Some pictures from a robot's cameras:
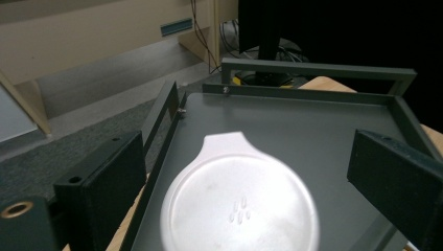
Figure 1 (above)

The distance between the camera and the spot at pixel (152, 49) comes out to 227 centimeters.
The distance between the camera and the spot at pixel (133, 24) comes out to 127 centimeters.
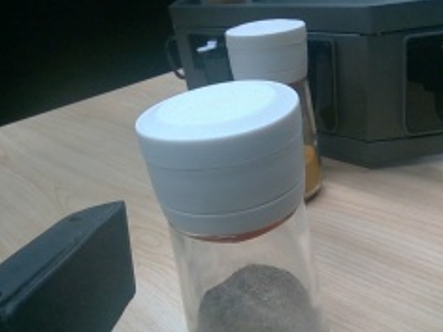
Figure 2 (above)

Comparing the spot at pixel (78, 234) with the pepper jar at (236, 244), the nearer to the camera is the spot at pixel (78, 234).
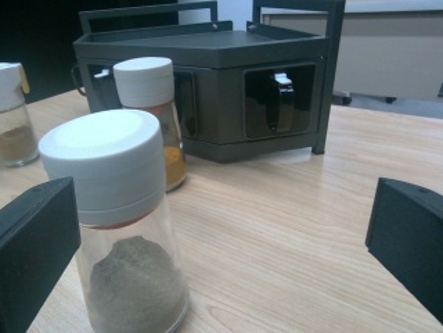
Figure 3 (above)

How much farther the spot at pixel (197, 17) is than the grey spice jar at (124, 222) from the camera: 176 centimeters.
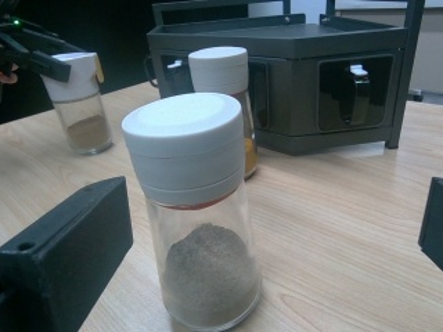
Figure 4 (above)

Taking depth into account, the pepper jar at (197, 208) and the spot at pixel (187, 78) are 33 centimeters apart.
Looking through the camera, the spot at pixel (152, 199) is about 16 centimeters away.
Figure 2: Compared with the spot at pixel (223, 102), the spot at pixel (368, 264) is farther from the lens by 11 centimeters.
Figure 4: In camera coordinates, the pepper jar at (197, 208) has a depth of 15 centimeters.
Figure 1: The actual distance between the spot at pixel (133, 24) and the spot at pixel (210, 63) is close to 77 centimeters.
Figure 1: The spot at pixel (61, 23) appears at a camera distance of 112 centimeters.
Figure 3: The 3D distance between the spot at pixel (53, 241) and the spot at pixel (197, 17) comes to 207 centimeters.
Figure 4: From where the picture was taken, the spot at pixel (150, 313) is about 22 centimeters away.
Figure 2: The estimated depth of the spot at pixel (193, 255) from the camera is 16 centimeters.
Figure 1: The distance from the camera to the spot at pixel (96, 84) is 181 centimeters.
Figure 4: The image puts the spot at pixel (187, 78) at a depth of 44 centimeters.
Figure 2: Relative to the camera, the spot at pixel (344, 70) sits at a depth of 35 centimeters.
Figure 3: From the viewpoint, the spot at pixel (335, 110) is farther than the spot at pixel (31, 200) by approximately 49 centimeters.
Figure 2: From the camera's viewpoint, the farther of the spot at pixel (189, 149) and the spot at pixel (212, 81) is the spot at pixel (212, 81).
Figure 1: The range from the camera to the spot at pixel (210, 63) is 192 centimeters.
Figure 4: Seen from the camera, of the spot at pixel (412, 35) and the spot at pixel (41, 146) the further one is the spot at pixel (41, 146).
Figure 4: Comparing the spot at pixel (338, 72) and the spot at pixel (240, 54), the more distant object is the spot at pixel (338, 72).
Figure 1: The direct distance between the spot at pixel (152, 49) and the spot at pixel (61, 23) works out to 119 centimeters.
